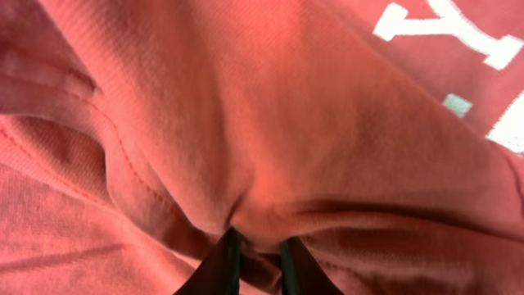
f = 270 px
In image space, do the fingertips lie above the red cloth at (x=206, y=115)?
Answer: no
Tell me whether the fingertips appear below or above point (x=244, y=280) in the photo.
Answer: above
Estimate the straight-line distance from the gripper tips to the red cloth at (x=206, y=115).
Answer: 48 millimetres
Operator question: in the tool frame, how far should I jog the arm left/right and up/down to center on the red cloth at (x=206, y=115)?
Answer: 18 millimetres to the left, 43 millimetres up
